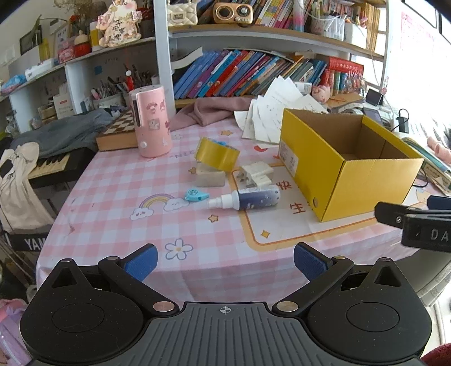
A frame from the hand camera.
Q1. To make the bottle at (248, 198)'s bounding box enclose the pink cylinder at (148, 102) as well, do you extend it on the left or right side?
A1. Left.

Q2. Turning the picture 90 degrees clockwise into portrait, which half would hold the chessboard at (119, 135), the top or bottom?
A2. Top.

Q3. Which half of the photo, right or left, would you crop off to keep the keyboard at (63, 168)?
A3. Right.

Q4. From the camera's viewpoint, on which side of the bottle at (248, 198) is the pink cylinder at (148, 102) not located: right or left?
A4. Right.

